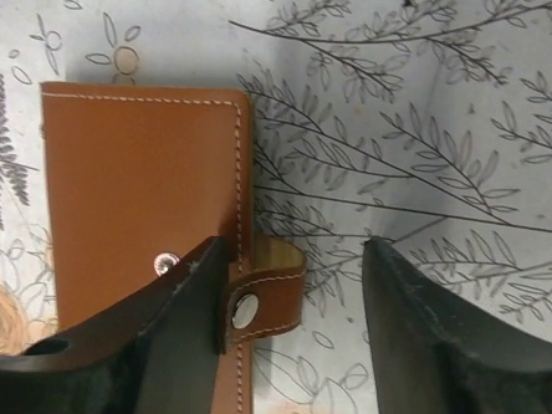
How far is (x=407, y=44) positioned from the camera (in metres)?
0.14

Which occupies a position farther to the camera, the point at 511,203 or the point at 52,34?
the point at 52,34

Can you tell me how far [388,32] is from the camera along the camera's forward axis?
13.7 centimetres

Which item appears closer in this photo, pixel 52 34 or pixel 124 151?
pixel 124 151

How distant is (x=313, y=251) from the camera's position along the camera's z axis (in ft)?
0.53

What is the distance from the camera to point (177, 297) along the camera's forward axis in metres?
0.10

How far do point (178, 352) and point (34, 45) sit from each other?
0.465ft

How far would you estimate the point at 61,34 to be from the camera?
0.18 meters

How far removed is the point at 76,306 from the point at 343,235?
0.10 metres

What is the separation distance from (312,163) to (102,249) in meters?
0.07

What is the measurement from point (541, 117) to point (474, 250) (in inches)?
1.50

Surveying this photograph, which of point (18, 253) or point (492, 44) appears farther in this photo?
point (18, 253)

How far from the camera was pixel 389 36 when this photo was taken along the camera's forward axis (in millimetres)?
137

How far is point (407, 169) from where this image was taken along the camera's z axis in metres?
0.14

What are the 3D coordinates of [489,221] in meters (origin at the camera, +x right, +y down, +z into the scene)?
(0.055, 0.004, 0.137)

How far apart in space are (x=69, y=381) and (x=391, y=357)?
0.07 meters

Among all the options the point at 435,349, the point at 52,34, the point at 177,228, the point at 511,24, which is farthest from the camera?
the point at 52,34

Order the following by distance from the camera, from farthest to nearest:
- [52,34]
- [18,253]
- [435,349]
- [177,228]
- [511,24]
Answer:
[18,253], [52,34], [177,228], [511,24], [435,349]

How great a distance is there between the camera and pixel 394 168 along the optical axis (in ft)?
0.47

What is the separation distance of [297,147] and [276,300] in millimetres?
44

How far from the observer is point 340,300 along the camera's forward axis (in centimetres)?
16.2

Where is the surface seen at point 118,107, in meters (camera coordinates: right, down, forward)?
(-0.046, -0.029, 0.158)

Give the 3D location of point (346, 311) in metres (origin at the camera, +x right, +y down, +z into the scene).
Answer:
(0.021, 0.031, 0.162)
